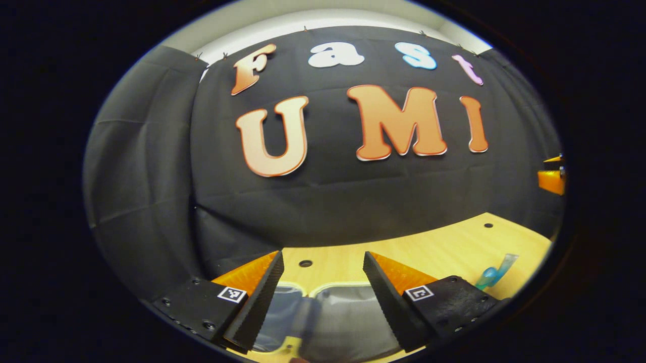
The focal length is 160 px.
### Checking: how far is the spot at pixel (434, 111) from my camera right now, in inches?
About 17.7 inches.

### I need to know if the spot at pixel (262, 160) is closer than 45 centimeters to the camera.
No

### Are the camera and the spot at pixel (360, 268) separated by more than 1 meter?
No

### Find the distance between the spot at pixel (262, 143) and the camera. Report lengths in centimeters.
Roughly 57.7 centimeters.

